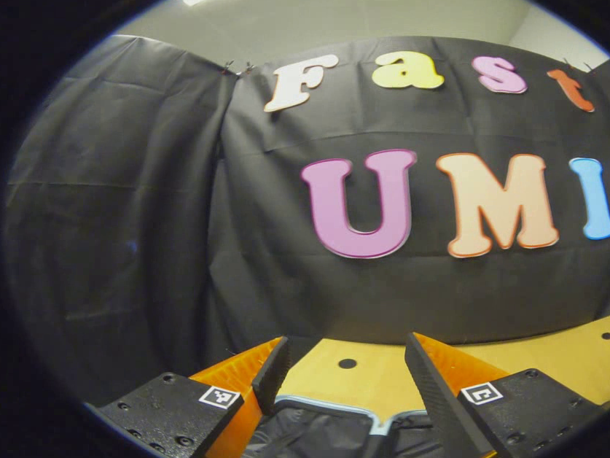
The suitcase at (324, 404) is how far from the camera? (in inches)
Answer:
13 inches
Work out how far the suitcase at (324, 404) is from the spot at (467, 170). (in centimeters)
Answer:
68 centimeters
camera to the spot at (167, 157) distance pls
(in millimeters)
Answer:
644 millimeters
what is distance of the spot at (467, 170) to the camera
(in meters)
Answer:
0.46 meters
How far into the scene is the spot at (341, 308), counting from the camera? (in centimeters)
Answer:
65 centimeters
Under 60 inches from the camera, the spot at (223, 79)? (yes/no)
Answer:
Yes
